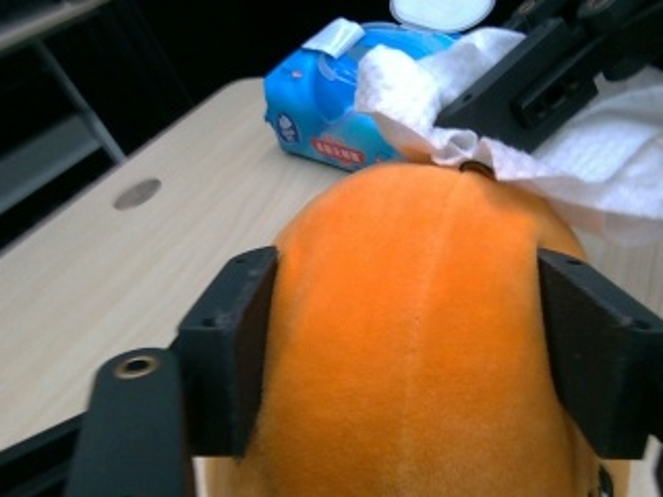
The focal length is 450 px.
From the camera's point of view, which is nearer: the point at [42, 27] or the point at [311, 477]?
Answer: The point at [311, 477]
How far from the camera would you say the point at [585, 23] is?
Answer: 10.2 centimetres
I'd like the distance from the camera to the point at [102, 63].
Answer: 170.6 centimetres
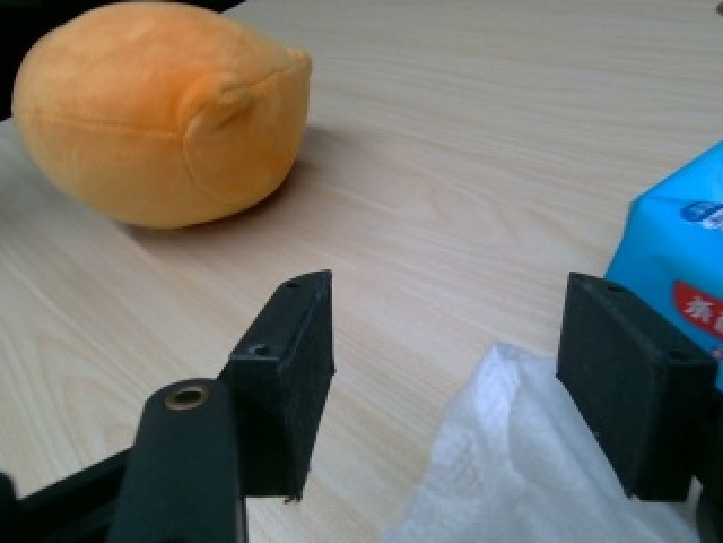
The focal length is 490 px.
From the camera's point of view, which is nearer: the point at [475, 204] or the point at [550, 82]?
Answer: The point at [475, 204]
How far from the camera would you say the point at [538, 100] is?
Answer: 29.5 centimetres
I'd like the distance from the camera to the point at [457, 111].
Answer: 30.9 centimetres
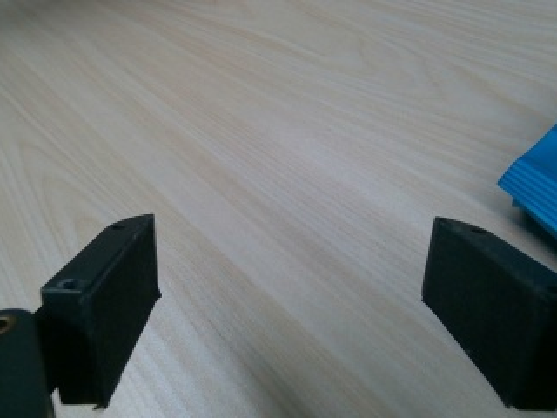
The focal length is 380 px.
From the camera's point of view, which is nearer: the point at [162, 131] or the point at [145, 352]?
Answer: The point at [145, 352]
How far from the camera would you say the point at [167, 354] is?
Answer: 13.3 centimetres
I'd like the distance from the camera to the point at [474, 65].
Answer: 19.5 centimetres
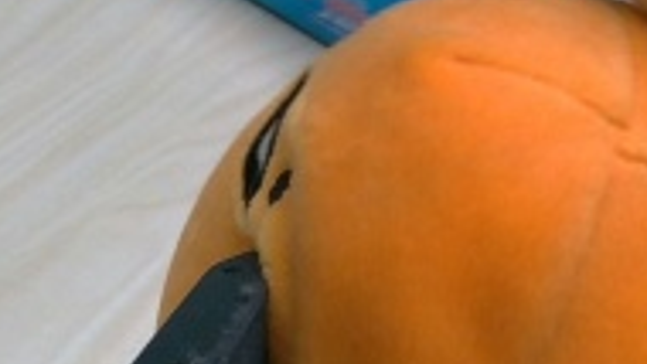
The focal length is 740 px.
From the camera's point of view, which is nearer: the point at [151, 164] or the point at [25, 362]?
Answer: The point at [25, 362]
How far from the camera would you say the point at [352, 178] is?
Answer: 8.1 centimetres
I'd like the distance from the camera to the point at [134, 185].
Answer: 26.6 centimetres
